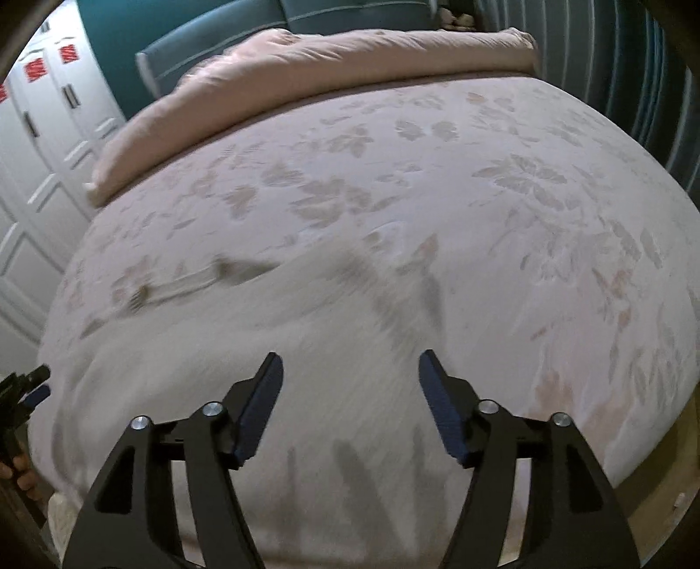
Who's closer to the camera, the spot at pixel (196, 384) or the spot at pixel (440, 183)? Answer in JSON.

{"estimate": "spot at pixel (196, 384)"}

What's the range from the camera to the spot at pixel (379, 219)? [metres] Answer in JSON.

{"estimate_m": 0.285}

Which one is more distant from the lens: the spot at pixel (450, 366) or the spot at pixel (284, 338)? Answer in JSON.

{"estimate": "spot at pixel (284, 338)"}

